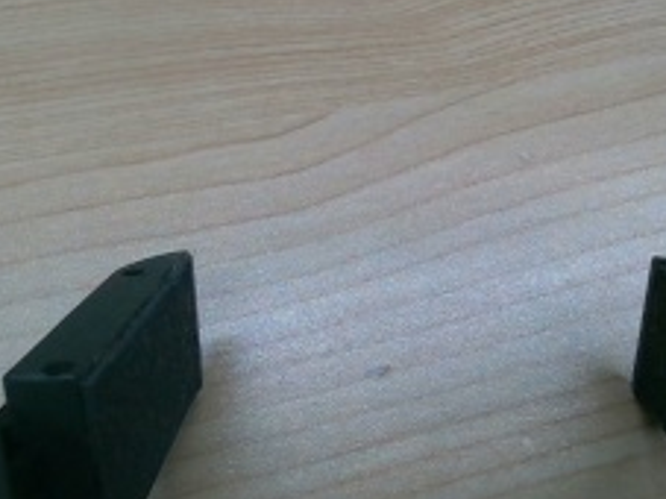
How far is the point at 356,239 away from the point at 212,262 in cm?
2.8

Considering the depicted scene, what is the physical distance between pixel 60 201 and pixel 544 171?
0.326 feet

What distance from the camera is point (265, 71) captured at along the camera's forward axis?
5.70 inches

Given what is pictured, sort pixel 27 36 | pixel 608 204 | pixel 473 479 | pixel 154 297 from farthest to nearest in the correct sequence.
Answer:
pixel 27 36
pixel 608 204
pixel 473 479
pixel 154 297

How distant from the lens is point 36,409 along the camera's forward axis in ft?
0.209

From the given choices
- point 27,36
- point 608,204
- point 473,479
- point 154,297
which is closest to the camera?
point 154,297

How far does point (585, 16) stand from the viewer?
15.1 centimetres

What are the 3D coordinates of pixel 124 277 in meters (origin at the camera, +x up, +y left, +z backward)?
(-0.004, 0.027, -0.085)

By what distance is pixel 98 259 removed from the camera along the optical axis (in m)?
0.126

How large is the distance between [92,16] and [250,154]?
5.7 centimetres

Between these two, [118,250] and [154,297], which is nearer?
[154,297]

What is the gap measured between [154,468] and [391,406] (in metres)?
0.047

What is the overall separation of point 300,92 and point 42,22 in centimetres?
6.5

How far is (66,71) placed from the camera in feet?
0.480

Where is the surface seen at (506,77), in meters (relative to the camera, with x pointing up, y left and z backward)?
(0.039, -0.039, -0.143)

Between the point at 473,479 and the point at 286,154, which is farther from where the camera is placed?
the point at 286,154

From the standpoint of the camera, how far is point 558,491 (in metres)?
0.106

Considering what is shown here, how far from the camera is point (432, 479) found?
0.107m

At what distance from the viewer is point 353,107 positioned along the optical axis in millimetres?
140

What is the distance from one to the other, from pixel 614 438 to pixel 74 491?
88 millimetres

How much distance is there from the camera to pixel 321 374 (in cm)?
11.5

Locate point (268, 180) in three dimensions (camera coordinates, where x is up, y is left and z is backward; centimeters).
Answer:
(1.4, 1.3, -13.2)

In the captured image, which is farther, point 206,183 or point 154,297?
point 206,183
